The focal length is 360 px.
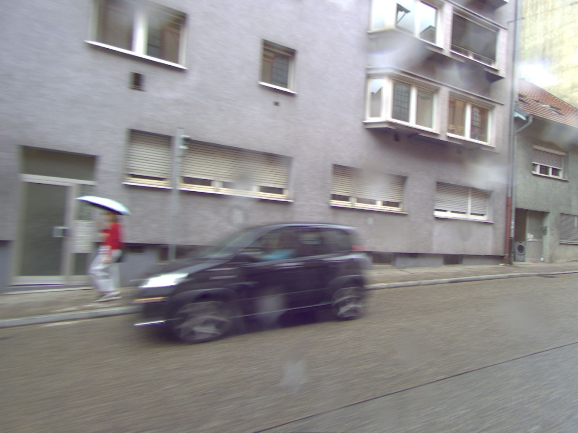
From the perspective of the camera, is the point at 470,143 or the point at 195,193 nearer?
the point at 195,193

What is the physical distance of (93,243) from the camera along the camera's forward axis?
25.9 feet

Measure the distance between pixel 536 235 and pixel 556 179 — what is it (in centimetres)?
254

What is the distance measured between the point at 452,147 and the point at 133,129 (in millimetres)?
10166

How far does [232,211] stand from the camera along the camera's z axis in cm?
907

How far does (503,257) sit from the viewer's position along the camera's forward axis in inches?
524

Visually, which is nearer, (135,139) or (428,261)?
(135,139)

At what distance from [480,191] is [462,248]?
2.45 m

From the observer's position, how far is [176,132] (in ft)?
27.9

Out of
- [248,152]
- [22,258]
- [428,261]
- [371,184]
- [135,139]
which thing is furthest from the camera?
[428,261]

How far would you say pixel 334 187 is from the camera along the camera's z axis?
419 inches

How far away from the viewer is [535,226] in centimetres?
1467

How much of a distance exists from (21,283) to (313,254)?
5.94m

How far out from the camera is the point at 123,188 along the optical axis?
805 cm

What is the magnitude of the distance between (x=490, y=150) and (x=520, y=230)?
5.11 meters

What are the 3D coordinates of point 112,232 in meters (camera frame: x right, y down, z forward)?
(-3.16, 0.28, 6.66)

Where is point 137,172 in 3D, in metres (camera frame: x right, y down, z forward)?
(-3.46, -0.97, 8.47)

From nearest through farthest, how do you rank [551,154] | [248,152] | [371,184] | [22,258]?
[22,258]
[248,152]
[371,184]
[551,154]

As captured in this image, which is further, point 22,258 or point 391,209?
point 391,209

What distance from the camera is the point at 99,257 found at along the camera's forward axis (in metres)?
7.94

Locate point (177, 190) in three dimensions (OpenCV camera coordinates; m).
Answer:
(-2.59, -0.59, 8.54)

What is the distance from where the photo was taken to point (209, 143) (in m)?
9.10

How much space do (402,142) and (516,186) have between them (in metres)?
5.91
